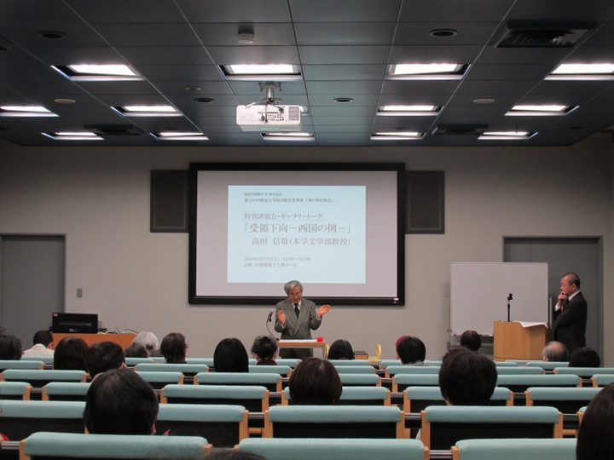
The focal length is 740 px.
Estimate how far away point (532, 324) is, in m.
10.078
